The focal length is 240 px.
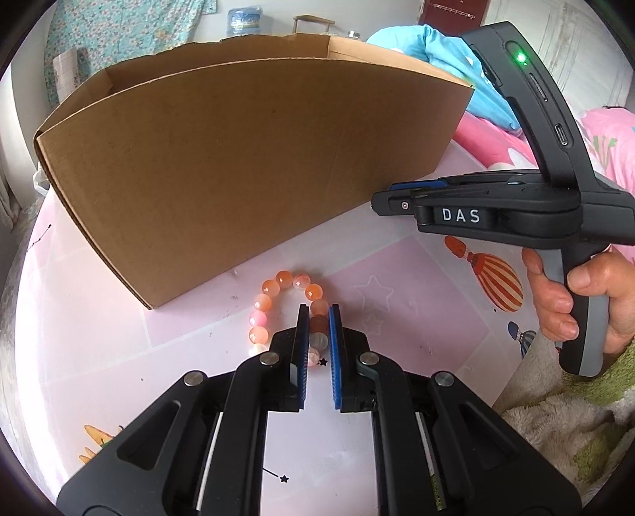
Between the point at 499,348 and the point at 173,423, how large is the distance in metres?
0.19

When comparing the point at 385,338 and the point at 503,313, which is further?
the point at 503,313

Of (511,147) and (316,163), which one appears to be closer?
(316,163)

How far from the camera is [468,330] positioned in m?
0.14

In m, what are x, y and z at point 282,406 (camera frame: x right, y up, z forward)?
(-0.012, -0.049, 0.066)

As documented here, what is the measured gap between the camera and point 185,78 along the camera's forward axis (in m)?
0.05

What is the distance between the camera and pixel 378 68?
8.8cm

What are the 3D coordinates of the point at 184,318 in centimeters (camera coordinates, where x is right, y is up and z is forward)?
(-7.5, -3.7, 11.7)

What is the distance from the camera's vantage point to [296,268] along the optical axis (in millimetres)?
149

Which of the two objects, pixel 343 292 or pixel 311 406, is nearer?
pixel 311 406

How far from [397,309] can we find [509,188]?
9.5cm

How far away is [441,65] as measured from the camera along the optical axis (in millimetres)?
419

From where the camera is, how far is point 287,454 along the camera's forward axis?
0.279 feet

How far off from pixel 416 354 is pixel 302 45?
1.186 ft

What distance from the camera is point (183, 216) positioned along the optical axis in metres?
0.09

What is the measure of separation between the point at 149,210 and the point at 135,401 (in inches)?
3.91

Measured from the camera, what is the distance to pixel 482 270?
0.566 ft

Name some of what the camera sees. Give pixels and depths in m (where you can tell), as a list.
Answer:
- pink printed table cover (417,286): 0.154 m
- orange bead bracelet (284,310)
- open cardboard box (222,175): 0.089 m
- fleecy blanket (556,429)
